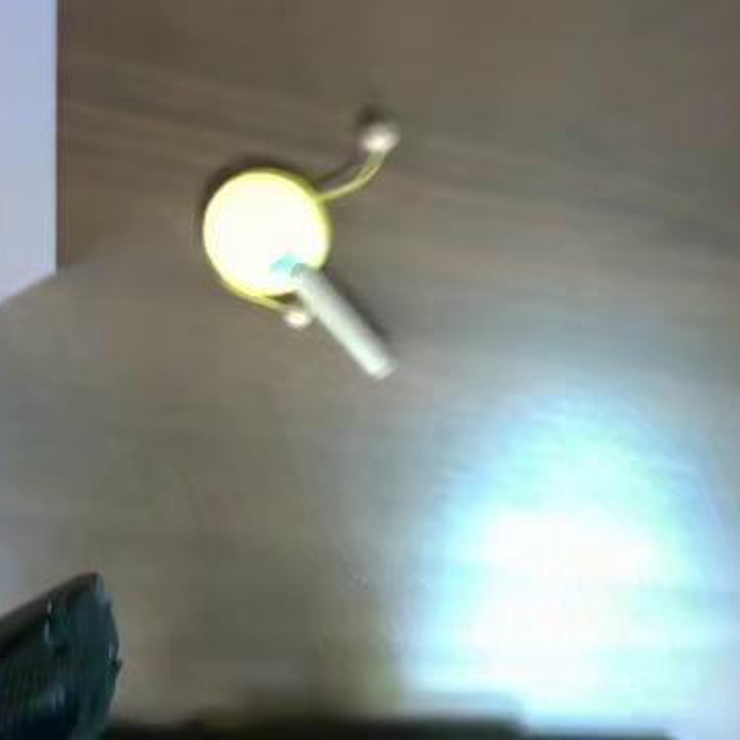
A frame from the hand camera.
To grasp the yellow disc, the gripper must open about 5.4 centimetres.
